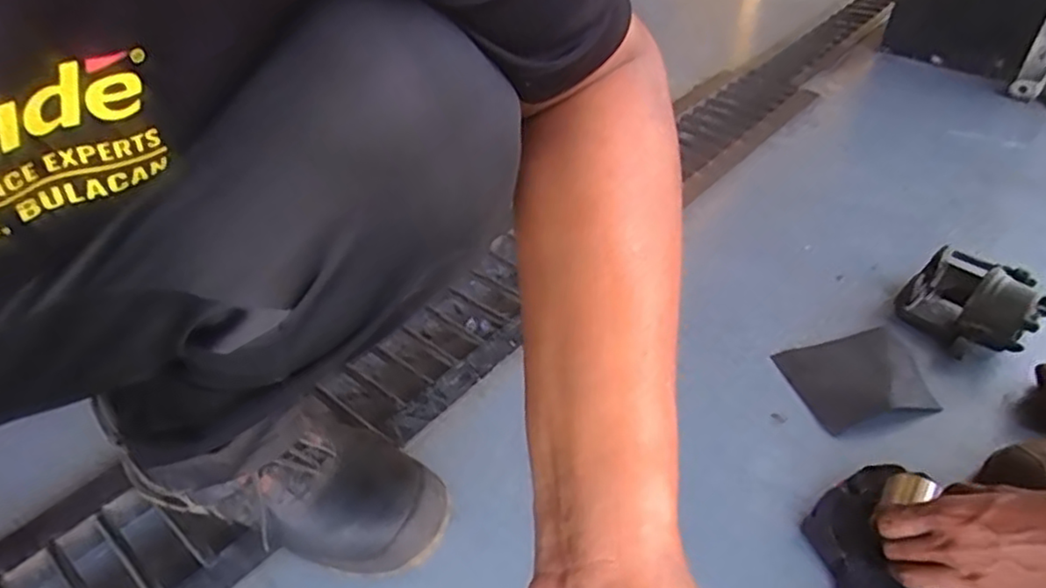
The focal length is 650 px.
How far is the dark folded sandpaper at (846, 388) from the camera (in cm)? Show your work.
Opposite edges: (771, 356), (941, 410)
True size ≈ 18.9 cm
Size in the image = sqrt((941 - 771)^2 + (410 - 356)^2) = 178 px
Depth = focal length * true size / size in the image = 650 * 18.9 / 178 = 69.0 cm
